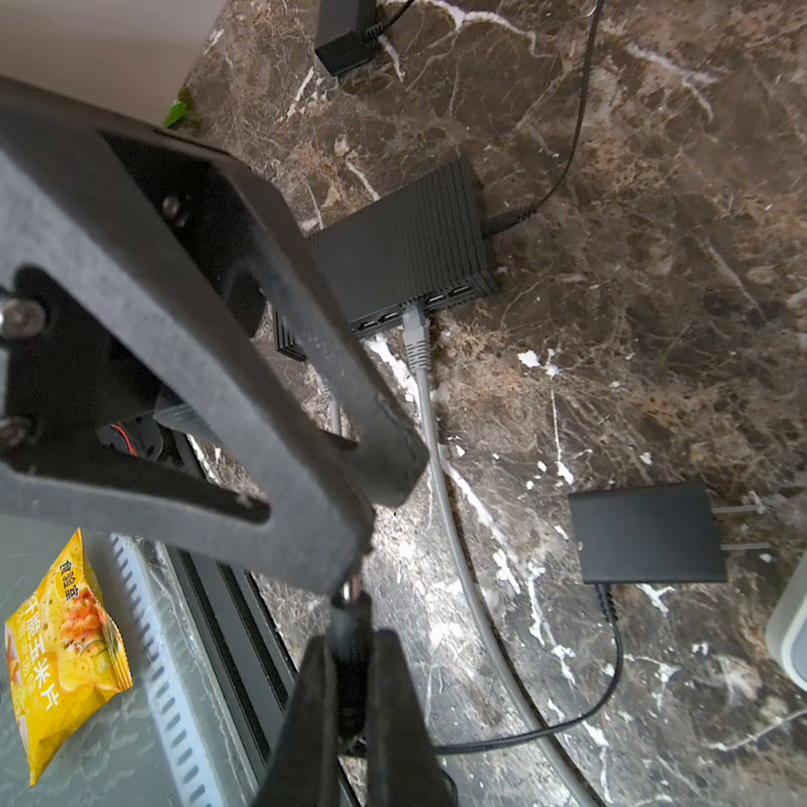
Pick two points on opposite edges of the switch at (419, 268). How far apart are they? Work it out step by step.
Real size ~ 7.1 cm
Edge pixels: (383, 196), (440, 309)
Apparent size = sqrt((440 - 383)**2 + (309 - 196)**2) = 127 px
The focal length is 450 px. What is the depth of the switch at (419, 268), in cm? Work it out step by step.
Depth = focal length * real size / apparent size = 450 * 7.1 / 127 = 25.2 cm
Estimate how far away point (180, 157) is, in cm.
9.8
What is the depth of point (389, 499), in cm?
10.3
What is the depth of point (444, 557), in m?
0.240
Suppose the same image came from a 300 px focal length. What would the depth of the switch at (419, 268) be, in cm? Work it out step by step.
Depth = focal length * real size / apparent size = 300 * 7.1 / 127 = 16.8 cm
